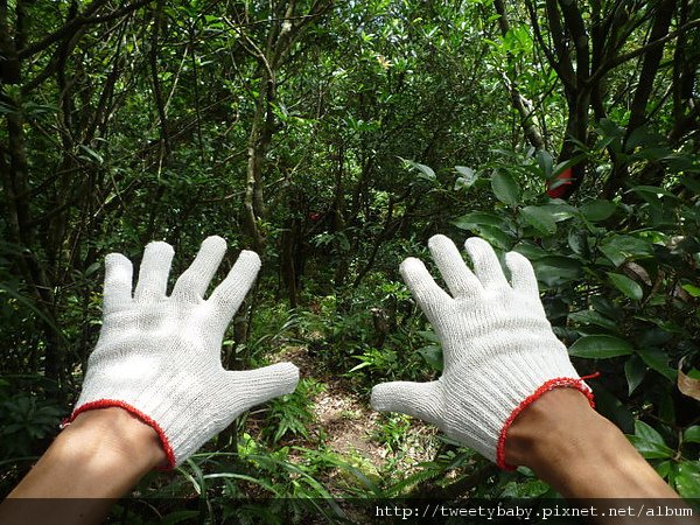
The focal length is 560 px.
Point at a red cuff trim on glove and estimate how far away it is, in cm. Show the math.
Location: (133, 413)
Endpoints: (86, 403), (174, 453)
Size in the image = √((174 − 86)² + (453 − 403)²) = 101 px
True size ≈ 7.6 cm
Distance from the camera = focal length × true size ÷ size in the image = 560 × 7.6 ÷ 101 = 42.1 cm
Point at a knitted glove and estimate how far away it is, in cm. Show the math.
Location: (176, 349)
Endpoints: (162, 244), (188, 456)
Size in the image = √((188 − 162)² + (456 − 244)²) = 214 px
True size ≈ 18.3 cm
Distance from the camera = focal length × true size ÷ size in the image = 560 × 18.3 ÷ 214 = 47.9 cm
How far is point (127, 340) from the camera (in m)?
0.479
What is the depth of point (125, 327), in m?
0.494
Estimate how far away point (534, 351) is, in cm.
45.5
